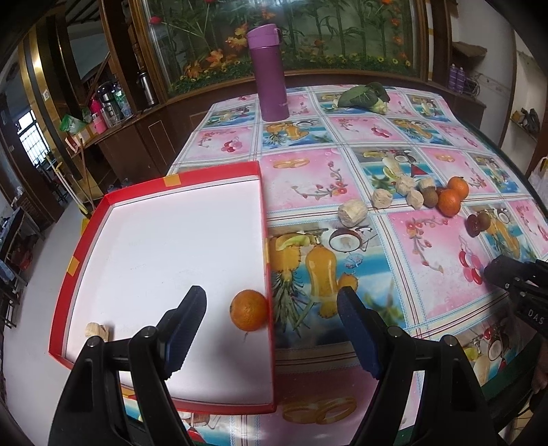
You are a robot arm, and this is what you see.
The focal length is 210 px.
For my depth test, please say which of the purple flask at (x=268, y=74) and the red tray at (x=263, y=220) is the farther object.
Of the two, the purple flask at (x=268, y=74) and the red tray at (x=263, y=220), the farther is the purple flask.
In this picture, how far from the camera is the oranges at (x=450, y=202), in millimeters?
The z-distance from the camera to the oranges at (x=450, y=202) is 180 millimeters.
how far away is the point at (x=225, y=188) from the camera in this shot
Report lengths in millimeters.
The point at (x=225, y=188) lies at roughly 270 millimeters from the camera.
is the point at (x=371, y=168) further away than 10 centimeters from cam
yes
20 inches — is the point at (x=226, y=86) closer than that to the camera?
no
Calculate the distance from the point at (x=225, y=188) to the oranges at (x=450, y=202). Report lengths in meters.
The straight-line distance between the point at (x=225, y=188) and the oranges at (x=450, y=202) is 0.285 meters.
